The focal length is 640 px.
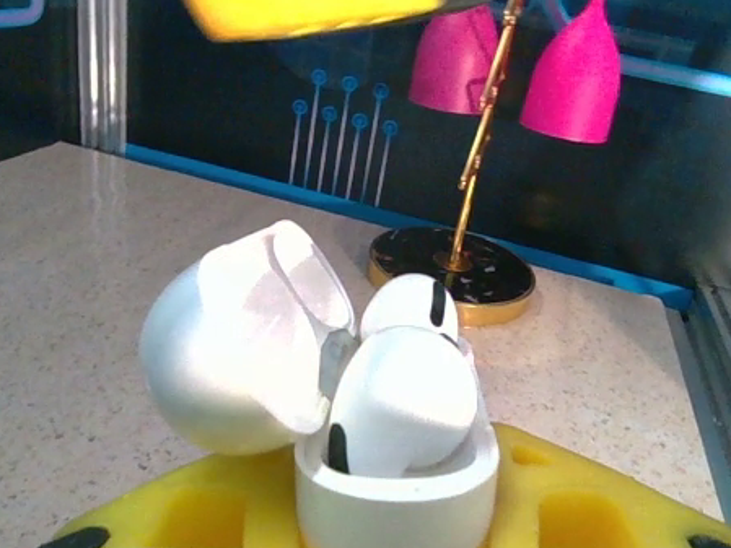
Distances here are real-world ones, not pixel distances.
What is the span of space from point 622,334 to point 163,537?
54.6cm

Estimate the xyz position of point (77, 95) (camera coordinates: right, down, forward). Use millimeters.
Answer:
(-348, -217, 761)

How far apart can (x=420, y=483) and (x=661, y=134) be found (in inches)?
25.76

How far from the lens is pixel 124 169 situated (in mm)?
713

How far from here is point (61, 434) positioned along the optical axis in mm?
361

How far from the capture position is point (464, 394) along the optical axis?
0.066m

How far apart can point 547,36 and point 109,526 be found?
0.633 m

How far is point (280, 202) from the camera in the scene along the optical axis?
0.699 metres

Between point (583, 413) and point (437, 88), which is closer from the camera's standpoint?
point (583, 413)

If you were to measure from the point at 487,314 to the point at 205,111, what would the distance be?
446 mm

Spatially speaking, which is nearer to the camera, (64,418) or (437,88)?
(64,418)

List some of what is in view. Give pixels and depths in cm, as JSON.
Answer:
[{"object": "white charging case", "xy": [394, 511], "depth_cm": 5.7}]

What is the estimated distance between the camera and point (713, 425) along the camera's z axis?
18.86 inches

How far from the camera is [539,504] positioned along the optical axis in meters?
0.068

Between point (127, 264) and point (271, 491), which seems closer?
point (271, 491)

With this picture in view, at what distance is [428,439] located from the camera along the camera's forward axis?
0.202 feet

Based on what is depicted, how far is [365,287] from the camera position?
0.560m

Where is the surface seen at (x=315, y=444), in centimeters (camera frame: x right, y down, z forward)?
(-0.5, 1.7, 6.3)
